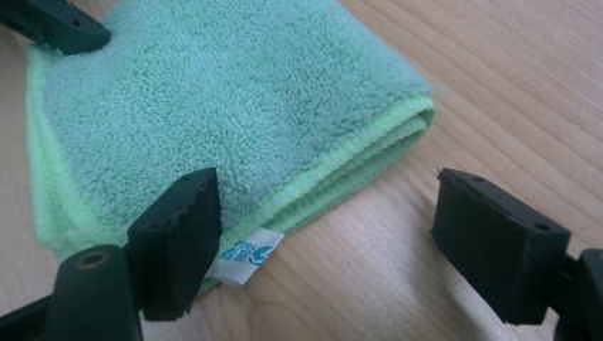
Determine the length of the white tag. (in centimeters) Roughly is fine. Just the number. 2
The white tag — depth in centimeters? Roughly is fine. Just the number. 8
